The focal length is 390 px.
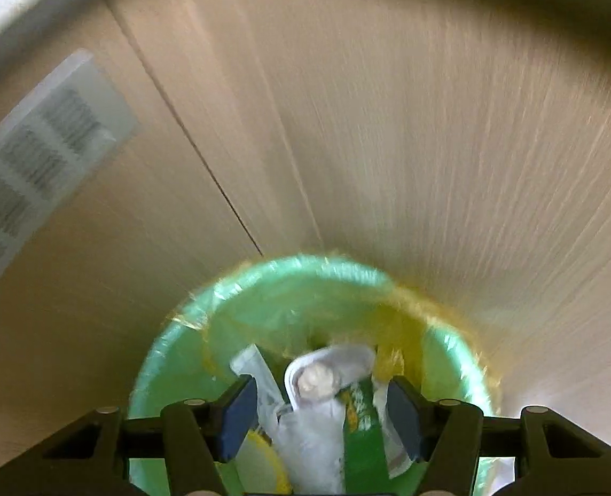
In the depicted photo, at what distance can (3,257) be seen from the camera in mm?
221

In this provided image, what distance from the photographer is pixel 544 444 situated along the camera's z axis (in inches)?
2.44

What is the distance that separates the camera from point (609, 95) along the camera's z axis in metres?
0.092

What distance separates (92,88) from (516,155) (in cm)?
24.3

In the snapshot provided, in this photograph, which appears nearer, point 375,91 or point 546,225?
point 546,225

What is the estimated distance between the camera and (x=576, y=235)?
14.3 cm

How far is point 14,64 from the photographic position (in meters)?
0.164

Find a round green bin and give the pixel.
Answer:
(455,355)

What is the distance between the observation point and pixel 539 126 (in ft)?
0.407

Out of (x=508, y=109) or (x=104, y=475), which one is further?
(x=508, y=109)

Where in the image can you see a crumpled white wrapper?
(311,441)

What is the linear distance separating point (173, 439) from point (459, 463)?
58 millimetres

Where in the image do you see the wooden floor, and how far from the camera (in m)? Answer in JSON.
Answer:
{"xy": [477, 168], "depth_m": 0.166}

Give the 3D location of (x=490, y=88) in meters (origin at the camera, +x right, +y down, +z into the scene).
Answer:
(0.068, -0.062, 0.130)

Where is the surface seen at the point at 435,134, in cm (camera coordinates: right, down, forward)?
(5.8, -5.3, 17.0)

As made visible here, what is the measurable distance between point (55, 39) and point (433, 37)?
0.203 m

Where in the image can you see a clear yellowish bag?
(402, 313)

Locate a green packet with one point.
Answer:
(362, 451)

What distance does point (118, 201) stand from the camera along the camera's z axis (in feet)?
0.890

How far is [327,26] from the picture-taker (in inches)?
6.49

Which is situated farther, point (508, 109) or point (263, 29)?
point (263, 29)
